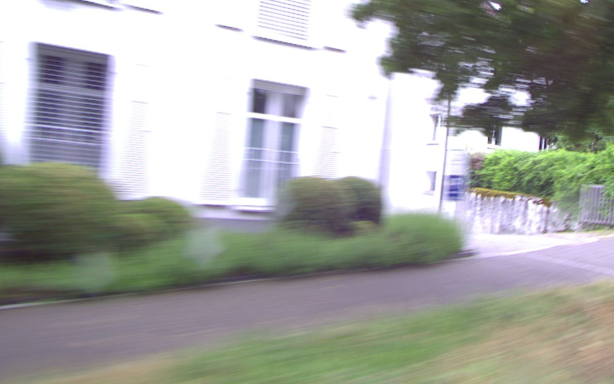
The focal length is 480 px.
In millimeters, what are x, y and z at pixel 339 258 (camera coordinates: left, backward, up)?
(-453, -6548, -867)

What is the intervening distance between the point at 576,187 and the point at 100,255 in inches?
549

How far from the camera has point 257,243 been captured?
6409 millimetres

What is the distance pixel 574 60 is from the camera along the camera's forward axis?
544 centimetres

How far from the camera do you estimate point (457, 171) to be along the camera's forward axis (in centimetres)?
834

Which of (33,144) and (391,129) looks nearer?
(33,144)

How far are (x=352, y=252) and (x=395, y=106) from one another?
4.15m

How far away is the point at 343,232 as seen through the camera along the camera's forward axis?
7.38 metres

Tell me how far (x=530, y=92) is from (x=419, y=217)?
8.33 ft

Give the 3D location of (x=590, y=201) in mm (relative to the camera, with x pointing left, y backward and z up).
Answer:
(-8458, -13739, -271)

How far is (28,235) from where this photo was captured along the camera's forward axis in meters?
5.31

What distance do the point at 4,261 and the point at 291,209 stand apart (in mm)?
3521

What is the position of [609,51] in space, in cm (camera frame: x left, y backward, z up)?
(-346, -520, 155)

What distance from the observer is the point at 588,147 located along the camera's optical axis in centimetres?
1638

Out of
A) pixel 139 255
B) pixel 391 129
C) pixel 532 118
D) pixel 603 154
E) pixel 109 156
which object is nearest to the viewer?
pixel 139 255

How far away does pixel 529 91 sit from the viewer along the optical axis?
6249 mm

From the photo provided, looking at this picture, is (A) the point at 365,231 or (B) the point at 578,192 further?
(B) the point at 578,192

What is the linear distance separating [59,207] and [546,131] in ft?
21.2

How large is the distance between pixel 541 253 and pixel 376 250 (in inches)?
130

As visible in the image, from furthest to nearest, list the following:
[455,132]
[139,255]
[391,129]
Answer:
[391,129]
[455,132]
[139,255]

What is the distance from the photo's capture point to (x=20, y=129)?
25.8 ft

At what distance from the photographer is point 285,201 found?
7174mm

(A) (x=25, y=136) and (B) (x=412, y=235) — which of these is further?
(A) (x=25, y=136)
